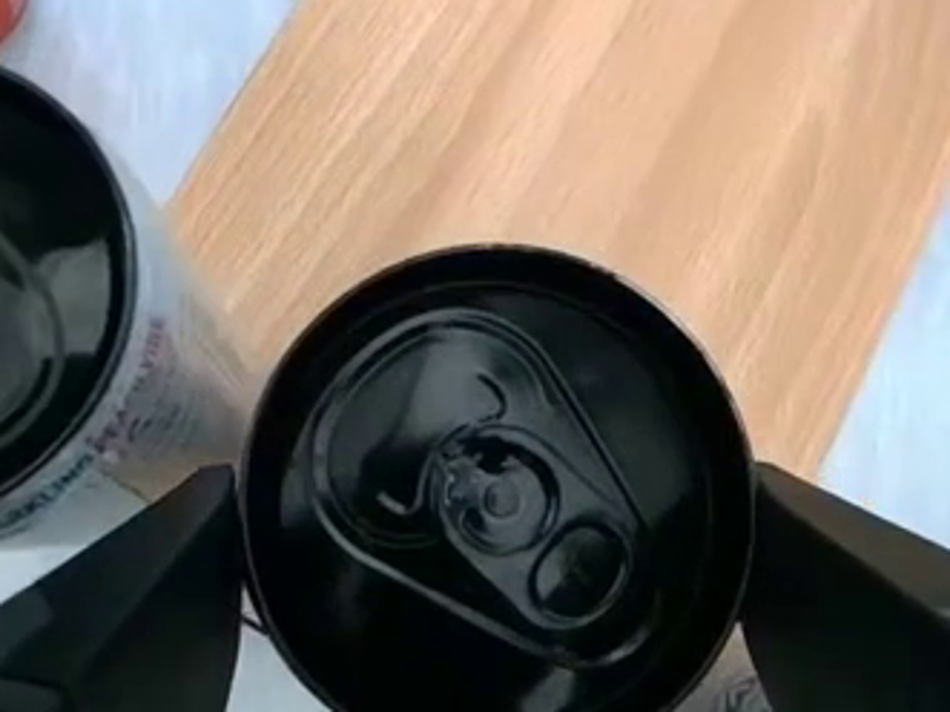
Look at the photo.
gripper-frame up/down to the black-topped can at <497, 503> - Up 0.9 cm
